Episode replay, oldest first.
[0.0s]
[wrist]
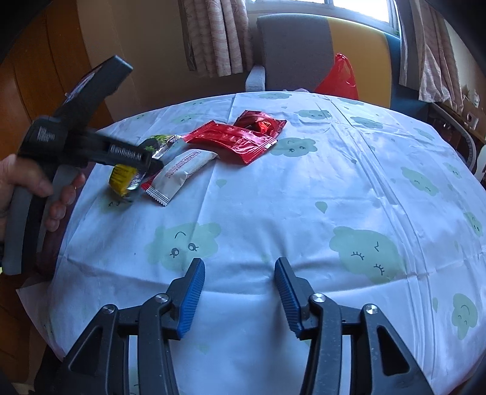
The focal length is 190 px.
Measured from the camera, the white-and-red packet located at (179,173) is 18.7cm away.
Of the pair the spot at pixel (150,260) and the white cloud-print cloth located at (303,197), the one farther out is the white cloud-print cloth located at (303,197).
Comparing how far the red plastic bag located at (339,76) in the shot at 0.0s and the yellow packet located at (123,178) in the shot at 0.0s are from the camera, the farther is the red plastic bag.
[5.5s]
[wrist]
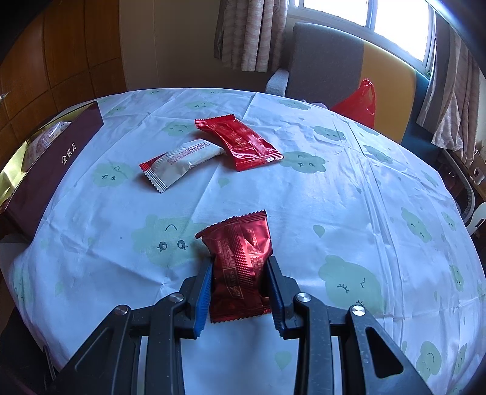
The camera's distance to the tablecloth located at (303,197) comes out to 17.5cm.
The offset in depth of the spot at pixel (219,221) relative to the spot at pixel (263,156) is -5.2cm.
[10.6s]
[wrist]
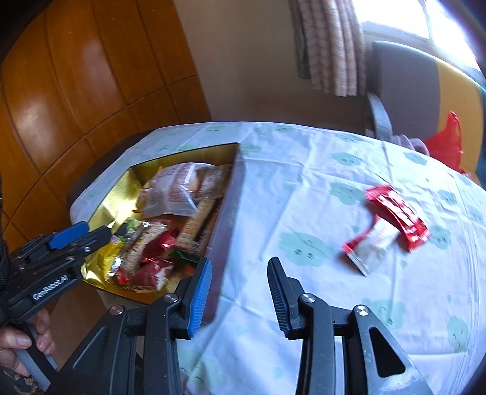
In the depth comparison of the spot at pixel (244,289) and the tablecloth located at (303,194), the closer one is the spot at pixel (244,289).
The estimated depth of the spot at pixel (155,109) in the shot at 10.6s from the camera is 121.6cm.
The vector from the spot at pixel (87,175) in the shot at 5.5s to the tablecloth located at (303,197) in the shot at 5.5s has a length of 25.9cm.
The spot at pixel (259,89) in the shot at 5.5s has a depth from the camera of 109.2cm.
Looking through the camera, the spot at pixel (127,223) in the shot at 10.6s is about 25.3cm away.
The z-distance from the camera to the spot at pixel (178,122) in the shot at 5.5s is 26.1cm.
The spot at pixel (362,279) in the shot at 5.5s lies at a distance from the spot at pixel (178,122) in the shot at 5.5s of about 31.2cm.
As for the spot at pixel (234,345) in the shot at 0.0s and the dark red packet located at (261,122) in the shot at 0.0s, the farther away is the dark red packet located at (261,122) in the shot at 0.0s.
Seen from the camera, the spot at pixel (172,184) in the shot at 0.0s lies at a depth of 18.5cm.
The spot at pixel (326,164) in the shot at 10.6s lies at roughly 30.7cm from the camera.
